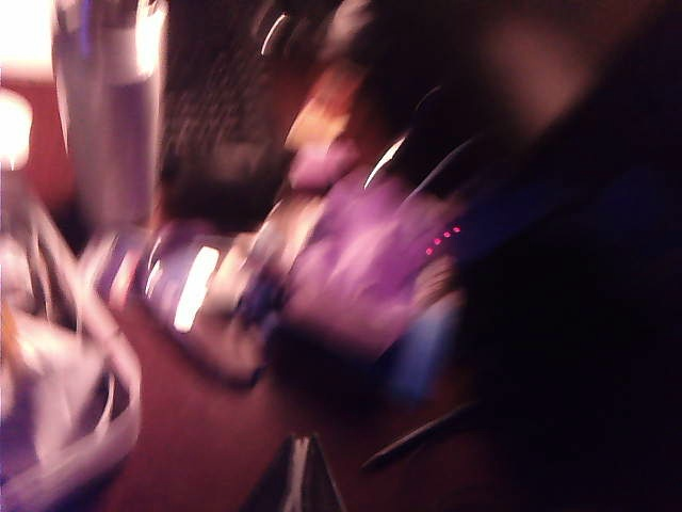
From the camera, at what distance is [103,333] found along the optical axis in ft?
1.051

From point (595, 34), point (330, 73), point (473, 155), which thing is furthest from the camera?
point (330, 73)

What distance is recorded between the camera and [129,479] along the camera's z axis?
0.333 metres

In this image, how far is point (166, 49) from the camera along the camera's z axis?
543 mm

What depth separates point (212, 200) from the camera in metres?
0.456

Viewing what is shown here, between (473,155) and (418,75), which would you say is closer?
(473,155)

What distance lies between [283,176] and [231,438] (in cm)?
24.7

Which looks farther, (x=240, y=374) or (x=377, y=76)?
(x=377, y=76)

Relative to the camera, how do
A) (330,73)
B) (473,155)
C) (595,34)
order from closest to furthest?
(595,34)
(473,155)
(330,73)

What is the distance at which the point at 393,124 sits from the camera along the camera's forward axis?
0.620 meters

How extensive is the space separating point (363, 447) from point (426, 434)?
0.059 meters

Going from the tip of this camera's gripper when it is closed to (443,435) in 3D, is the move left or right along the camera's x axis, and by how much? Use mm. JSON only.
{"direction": "right", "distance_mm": 93}

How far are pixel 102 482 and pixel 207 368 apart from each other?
0.337ft

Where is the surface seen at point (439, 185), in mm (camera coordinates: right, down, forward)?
(98, -73, 512)

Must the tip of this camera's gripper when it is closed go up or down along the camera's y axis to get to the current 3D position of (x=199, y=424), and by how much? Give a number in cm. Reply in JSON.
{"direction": "down", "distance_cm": 9.1}

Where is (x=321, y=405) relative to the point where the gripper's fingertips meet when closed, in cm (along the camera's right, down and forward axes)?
(-1.3, 8.9, 30.8)

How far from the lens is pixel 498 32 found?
44.3 cm

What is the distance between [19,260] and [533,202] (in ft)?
1.558

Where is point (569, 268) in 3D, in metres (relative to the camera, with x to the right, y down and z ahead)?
(0.262, 0.016, 0.572)

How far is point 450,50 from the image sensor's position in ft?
1.690

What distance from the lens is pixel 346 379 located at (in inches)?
16.57

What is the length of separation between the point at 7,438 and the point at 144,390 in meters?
0.119

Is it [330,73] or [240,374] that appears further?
[330,73]

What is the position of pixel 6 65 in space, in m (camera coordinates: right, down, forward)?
(-0.345, -0.191, 0.490)

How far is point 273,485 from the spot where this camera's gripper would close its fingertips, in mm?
16

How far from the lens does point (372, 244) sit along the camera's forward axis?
0.400 meters

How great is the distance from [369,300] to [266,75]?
1.049 feet
